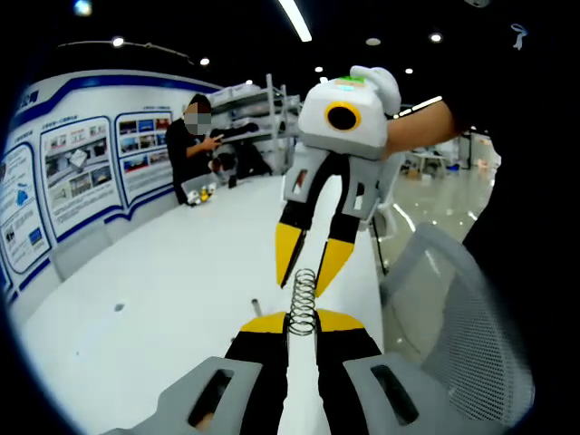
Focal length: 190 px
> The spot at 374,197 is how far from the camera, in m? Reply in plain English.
Close to 0.15 meters.
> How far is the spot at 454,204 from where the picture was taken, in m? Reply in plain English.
Maybe 2.34 meters.
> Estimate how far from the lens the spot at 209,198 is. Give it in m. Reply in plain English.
It's 1.25 meters away.
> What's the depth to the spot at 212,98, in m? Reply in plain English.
It's about 2.21 meters away.
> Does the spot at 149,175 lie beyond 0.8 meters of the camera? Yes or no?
yes
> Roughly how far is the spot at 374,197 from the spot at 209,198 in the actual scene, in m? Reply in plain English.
Best guess: 1.29 meters.
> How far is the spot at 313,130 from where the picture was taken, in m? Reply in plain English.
0.15 meters.
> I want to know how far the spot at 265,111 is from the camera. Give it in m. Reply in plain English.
Somewhere near 2.91 meters.
